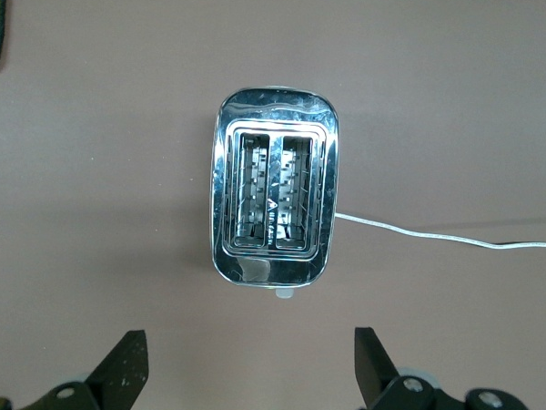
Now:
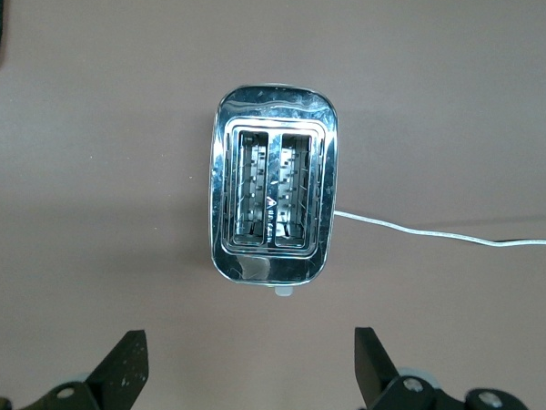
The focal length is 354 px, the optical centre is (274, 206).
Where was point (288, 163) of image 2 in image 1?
[288, 165]
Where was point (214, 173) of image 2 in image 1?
[215, 175]
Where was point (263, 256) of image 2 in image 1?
[264, 258]
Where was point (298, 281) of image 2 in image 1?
[299, 284]
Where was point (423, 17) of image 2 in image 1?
[424, 20]
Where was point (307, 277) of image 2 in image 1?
[307, 279]
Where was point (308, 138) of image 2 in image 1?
[309, 140]
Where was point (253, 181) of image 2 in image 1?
[254, 183]
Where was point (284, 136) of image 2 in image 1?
[285, 138]
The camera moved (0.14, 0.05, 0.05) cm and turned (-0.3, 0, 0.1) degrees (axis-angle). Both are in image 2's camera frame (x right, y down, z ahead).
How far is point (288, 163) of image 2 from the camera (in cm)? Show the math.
Same point in image 1: (288, 165)
Lens distortion: small
Corrected for the turn = (288, 165) rotated by (0.3, 0, -0.1) degrees = (288, 163)
Parallax in x = 288 − 288 = 0 px, too small to triangulate
Depth by eye ≈ 47.3 cm
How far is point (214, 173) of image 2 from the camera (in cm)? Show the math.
Same point in image 1: (215, 175)
Lens distortion: small
Corrected for the turn = (215, 175) rotated by (0.3, 0, -0.1) degrees = (215, 173)
Parallax in x = 215 − 214 = 1 px, too small to triangulate
Depth by eye ≈ 43.1 cm
